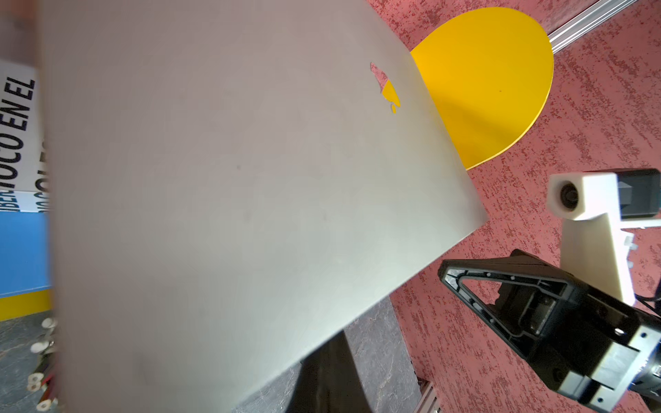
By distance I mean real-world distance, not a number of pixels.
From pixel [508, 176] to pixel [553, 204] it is 55.6 cm.
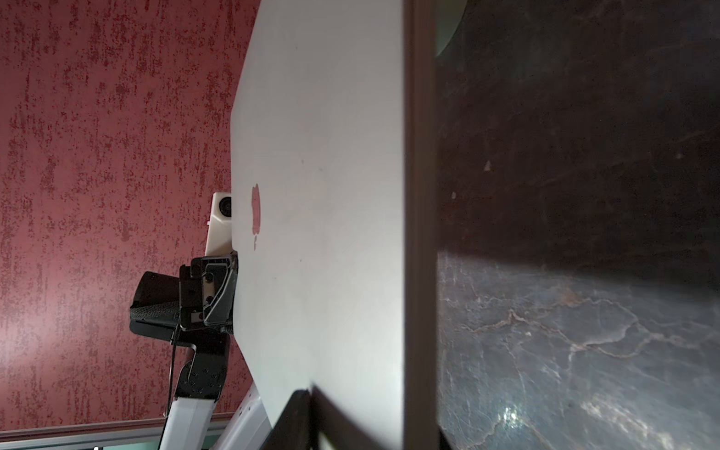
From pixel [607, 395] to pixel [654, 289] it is 5.9 cm.
